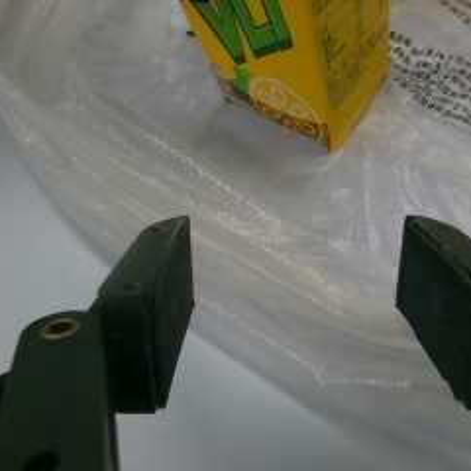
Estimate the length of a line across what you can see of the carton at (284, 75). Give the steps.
Actual size ≈ 6.9 cm
Opposite edges: (216, 75), (385, 75)
Size in the image = 385 - 216 = 169 px
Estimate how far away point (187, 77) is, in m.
0.21
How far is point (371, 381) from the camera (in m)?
0.12
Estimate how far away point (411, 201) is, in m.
0.15
